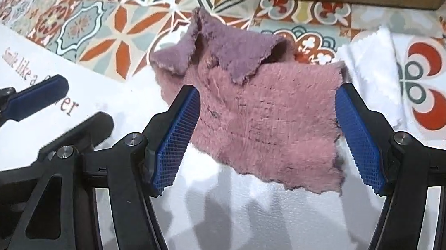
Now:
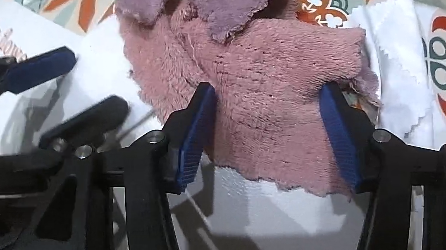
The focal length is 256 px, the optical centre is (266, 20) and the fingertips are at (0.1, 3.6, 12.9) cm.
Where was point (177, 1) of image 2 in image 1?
[201, 53]
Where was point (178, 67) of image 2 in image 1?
[205, 104]
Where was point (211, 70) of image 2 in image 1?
[233, 104]
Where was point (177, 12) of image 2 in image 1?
[202, 62]
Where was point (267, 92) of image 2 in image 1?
[275, 117]
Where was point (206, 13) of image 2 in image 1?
[226, 63]
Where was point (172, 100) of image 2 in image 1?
[202, 129]
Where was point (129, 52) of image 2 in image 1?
[165, 95]
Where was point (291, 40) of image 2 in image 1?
[291, 77]
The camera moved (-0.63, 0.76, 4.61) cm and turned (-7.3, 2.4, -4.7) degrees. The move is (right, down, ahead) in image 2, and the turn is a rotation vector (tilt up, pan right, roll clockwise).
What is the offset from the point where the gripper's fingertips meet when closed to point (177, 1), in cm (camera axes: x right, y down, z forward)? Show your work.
Same point in image 1: (201, 53)
Lens distortion: too large to triangulate
Estimated depth ≈ 14.6 cm
Right of the camera ≈ -5.3 cm
Down from the camera ≈ -1.2 cm
Offset = (right, down, depth) - fingertips = (-5.3, -1.2, 14.6) - (0.1, 3.6, 12.9) = (-5.4, -4.8, 1.7) cm
Between the fingers? no
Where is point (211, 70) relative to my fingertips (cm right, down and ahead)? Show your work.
Same point in image 1: (233, 104)
Lens distortion: small
Corrected for the turn = (233, 104) rotated by (7.3, -2.4, 4.7) degrees = (218, 66)
Shift in x = 218 - 211 = 7 px, too small to triangulate
Estimated depth ≈ 11.9 cm
Right of the camera ≈ -2.7 cm
Down from the camera ≈ 2.4 cm
Offset = (right, down, depth) - fingertips = (-2.7, 2.4, 11.9) - (0.1, 3.6, 12.9) = (-2.8, -1.2, -1.0) cm
Between the fingers? maybe
